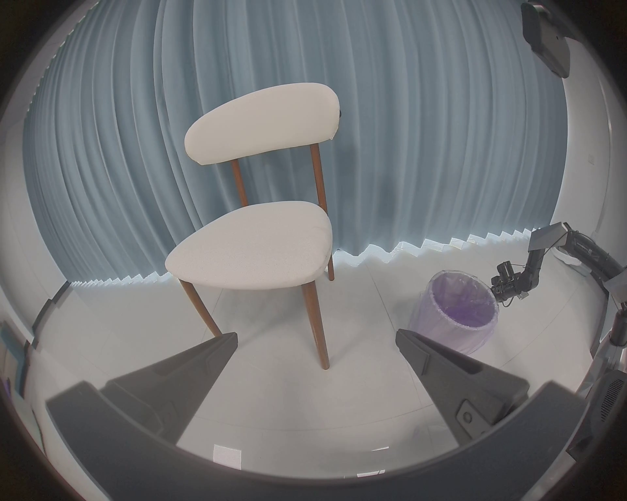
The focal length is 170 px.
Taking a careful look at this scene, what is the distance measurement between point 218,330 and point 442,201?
1.24m

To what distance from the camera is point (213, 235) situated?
0.39m

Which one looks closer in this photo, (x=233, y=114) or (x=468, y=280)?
(x=233, y=114)

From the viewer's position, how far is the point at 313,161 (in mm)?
513

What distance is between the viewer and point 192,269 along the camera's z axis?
28.8cm

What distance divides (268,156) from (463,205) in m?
1.10

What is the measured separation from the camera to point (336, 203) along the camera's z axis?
82.2 cm

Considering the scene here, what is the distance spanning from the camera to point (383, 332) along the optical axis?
58.0 centimetres

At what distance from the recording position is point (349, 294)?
753 mm

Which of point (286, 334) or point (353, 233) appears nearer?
point (286, 334)

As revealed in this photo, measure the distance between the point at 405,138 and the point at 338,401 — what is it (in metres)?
0.99

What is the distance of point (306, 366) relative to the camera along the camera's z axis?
51.0cm

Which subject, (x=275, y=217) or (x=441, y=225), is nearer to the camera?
(x=275, y=217)

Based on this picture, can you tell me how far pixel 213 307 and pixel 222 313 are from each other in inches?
2.84

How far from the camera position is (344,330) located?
60.7 cm

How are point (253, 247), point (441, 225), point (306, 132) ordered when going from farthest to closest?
point (441, 225) → point (306, 132) → point (253, 247)

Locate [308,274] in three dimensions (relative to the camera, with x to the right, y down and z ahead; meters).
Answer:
(-0.008, 0.038, 0.263)

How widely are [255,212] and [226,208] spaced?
1.052 ft

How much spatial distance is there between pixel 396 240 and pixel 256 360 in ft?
2.95

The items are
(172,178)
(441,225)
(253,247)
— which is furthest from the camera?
(441,225)

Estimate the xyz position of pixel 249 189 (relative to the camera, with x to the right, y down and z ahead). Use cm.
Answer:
(-27.6, -26.5, 68.7)

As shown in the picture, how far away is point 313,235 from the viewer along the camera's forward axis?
13.22 inches

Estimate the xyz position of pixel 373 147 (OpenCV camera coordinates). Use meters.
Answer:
(0.266, -0.457, 0.659)
